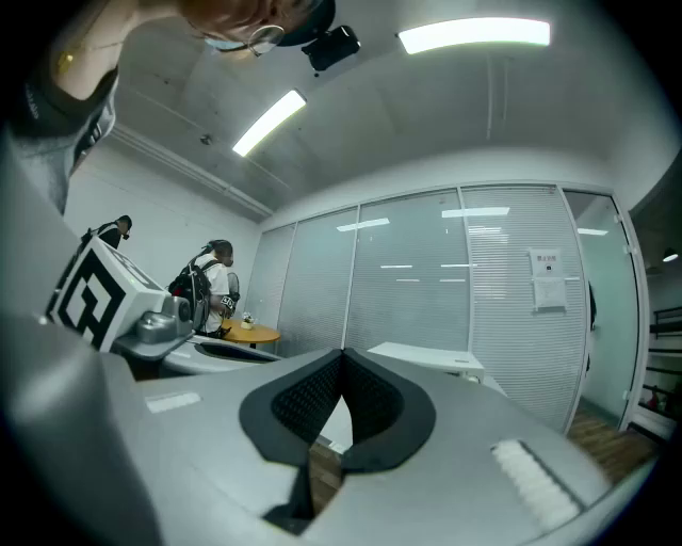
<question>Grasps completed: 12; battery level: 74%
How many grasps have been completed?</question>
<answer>12 grasps have been completed.</answer>
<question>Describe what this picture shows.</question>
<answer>A fisheye view past a gripper's dark fingers shows a room with glass partitions and blinds, ceiling lights, a person leaning in close at the top left, and other people near a small round table.</answer>
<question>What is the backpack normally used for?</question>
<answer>It is used for carrying belongings on a person's back.</answer>
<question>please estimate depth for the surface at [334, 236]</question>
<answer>About 1.91 m.</answer>
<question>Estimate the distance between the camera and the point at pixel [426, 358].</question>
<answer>About 0.49 m.</answer>
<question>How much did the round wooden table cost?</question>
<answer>The photo can't show what the table cost, so I can't tell.</answer>
